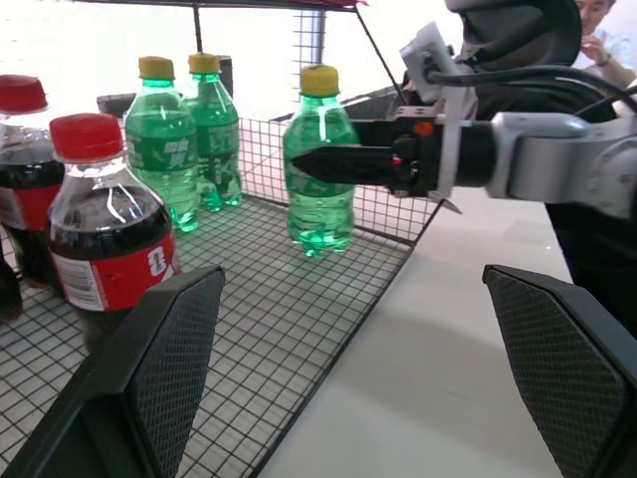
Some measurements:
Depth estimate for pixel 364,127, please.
32.2 cm
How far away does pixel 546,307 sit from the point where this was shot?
7.6 cm
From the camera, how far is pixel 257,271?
34.6 cm
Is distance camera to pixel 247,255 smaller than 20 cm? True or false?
false
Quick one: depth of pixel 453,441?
22.0 cm
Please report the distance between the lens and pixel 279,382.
24.7 cm
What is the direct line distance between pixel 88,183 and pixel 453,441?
23.7 cm
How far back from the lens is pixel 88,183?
18.7 cm
